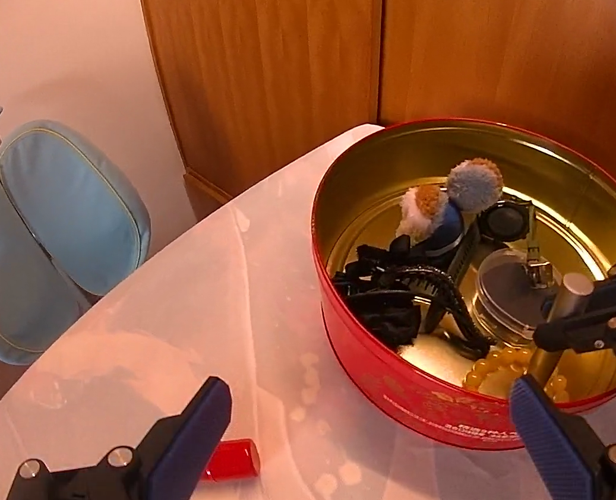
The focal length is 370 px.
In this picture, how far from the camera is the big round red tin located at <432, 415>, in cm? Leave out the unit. 16.9
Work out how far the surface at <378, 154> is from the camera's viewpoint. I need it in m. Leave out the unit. 0.299
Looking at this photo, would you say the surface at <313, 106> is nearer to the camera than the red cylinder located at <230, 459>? no
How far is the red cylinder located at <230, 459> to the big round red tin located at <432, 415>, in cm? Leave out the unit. 12.0
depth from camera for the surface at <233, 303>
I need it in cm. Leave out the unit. 28.9
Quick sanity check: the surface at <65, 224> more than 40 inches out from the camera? no
